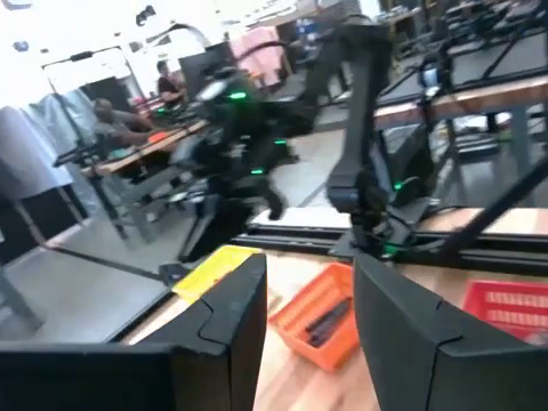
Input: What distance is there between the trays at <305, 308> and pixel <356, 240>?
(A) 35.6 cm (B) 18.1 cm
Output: B
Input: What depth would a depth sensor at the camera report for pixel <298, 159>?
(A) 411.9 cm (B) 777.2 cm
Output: A
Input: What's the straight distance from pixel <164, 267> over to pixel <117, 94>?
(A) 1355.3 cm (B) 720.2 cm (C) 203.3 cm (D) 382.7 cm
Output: D
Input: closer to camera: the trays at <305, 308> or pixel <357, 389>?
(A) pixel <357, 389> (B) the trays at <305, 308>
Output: A
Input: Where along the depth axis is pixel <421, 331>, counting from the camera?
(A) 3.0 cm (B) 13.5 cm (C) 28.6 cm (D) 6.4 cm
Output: D
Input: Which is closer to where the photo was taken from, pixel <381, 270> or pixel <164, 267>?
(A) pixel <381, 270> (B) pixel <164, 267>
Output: A
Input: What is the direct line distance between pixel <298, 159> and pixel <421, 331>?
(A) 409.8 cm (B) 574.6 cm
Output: A
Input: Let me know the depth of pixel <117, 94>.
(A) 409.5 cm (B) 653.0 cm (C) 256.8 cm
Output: A
